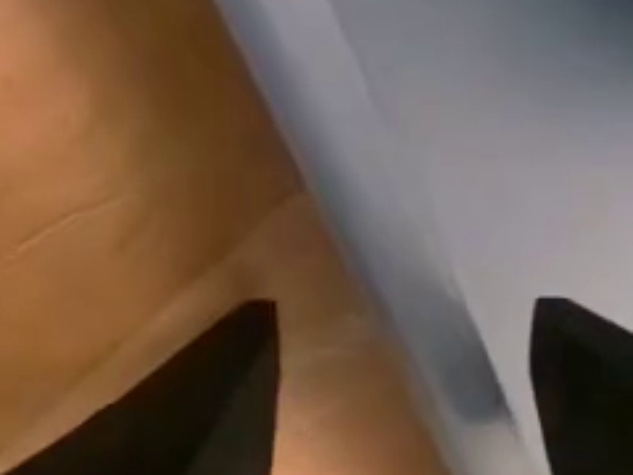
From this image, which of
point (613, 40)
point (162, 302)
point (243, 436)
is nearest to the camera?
point (243, 436)

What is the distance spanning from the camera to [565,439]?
0.310ft

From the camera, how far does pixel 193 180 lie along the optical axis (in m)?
0.104

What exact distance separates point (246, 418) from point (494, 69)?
7.0 centimetres

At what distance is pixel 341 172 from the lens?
0.104 metres

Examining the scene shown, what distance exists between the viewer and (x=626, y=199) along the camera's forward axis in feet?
0.512

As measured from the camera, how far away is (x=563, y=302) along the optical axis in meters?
0.104

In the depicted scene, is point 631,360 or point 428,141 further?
point 428,141

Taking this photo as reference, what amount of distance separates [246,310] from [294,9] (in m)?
0.035

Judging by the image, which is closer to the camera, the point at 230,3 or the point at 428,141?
the point at 230,3

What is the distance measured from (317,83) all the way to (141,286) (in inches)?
1.26

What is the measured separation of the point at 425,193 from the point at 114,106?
4.9 centimetres

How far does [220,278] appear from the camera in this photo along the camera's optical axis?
0.359 feet

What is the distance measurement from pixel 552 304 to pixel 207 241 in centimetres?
4.3

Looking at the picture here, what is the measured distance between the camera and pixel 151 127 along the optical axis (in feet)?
0.325

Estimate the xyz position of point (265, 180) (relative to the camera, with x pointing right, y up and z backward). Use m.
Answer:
(-0.007, 0.007, -0.111)

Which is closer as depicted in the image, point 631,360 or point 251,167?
point 631,360

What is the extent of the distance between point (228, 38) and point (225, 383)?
4.4cm

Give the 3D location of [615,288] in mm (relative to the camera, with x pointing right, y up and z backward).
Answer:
(55, -9, -159)

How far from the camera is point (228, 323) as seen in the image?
97mm

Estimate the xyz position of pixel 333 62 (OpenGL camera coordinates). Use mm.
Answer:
(2, 21, -100)

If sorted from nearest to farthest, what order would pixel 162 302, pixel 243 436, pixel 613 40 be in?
pixel 243 436 → pixel 162 302 → pixel 613 40

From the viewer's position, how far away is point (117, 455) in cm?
6.7
